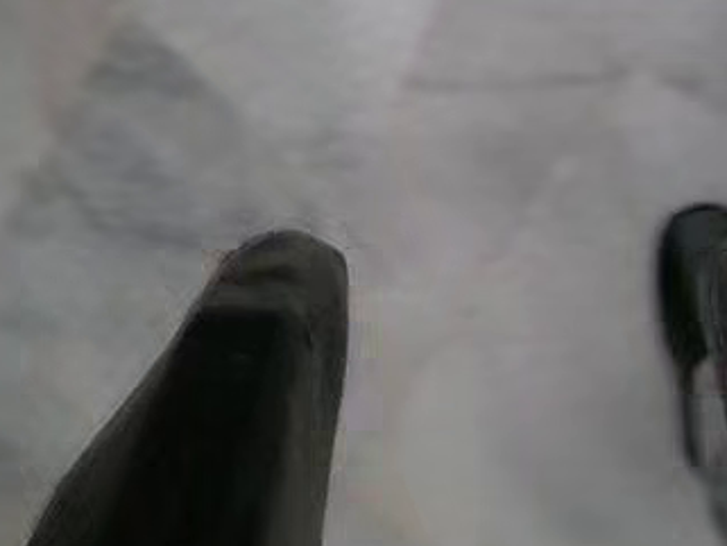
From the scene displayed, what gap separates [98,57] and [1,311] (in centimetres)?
20.9

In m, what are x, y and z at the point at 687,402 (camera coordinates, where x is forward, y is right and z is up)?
(0.617, 0.223, -0.089)

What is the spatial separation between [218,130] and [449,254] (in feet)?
0.60

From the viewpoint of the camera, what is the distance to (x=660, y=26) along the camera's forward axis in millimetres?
573

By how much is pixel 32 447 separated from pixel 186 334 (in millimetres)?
724

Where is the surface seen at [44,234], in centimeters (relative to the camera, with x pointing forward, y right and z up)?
(69.7, -23.1, 2.9)

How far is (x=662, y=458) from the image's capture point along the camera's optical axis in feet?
2.05

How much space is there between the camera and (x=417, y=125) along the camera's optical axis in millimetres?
621

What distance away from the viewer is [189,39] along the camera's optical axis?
64.0 cm

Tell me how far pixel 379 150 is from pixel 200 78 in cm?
13.4

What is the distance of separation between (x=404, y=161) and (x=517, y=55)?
10.7 cm

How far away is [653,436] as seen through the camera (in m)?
0.62

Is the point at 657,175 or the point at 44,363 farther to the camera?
the point at 44,363

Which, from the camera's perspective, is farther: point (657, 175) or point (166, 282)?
point (166, 282)

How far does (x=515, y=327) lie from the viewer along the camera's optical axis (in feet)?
2.10

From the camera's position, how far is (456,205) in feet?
2.07

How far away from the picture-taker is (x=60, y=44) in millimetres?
662

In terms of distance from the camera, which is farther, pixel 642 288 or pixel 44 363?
pixel 44 363

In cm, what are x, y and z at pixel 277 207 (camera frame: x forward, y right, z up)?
(65.7, -5.9, 4.7)

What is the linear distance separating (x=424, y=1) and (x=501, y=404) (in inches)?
11.20

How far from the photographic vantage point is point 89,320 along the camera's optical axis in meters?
0.70
